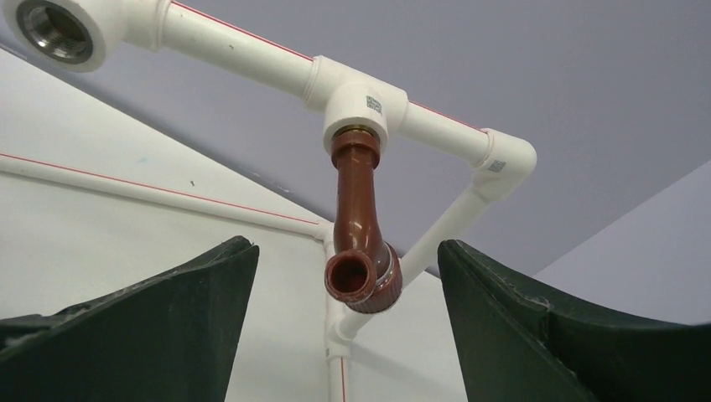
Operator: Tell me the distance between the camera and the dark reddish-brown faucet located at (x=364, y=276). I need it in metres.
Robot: about 0.145 meters
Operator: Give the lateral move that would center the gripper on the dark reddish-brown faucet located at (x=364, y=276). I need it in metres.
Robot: right: 0.007 meters
